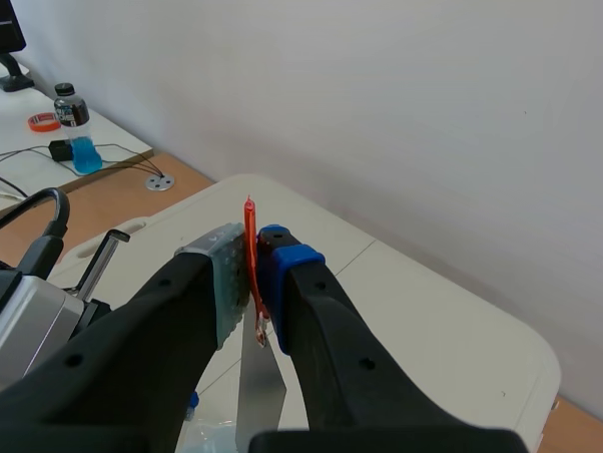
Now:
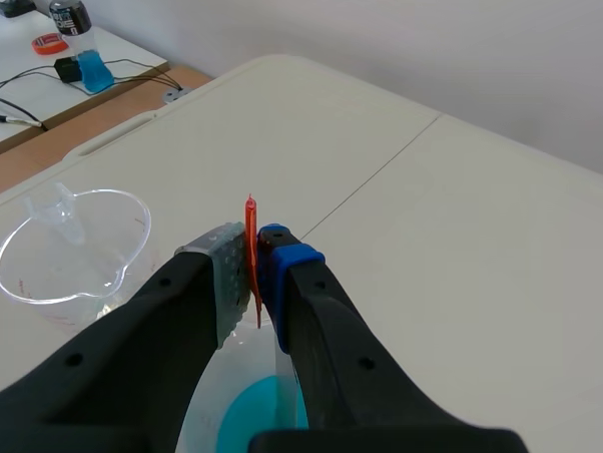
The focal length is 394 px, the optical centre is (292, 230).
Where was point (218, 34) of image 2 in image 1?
[201, 135]
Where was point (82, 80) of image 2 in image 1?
[73, 161]
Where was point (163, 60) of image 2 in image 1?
[149, 147]
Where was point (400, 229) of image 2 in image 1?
hidden
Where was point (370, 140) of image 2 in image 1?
hidden
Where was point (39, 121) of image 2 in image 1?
[28, 197]
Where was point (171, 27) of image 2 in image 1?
[159, 122]
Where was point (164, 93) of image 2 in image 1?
[147, 179]
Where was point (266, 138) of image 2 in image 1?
hidden
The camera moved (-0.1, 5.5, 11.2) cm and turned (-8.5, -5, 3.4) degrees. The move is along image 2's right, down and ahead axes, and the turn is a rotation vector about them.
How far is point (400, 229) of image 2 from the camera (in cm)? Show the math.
Match in image 1: hidden, so can't triangulate
Estimated depth ≈ 35.7 cm
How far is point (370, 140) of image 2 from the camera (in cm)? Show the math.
Match in image 1: hidden, so can't triangulate
Estimated depth ≈ 43.8 cm
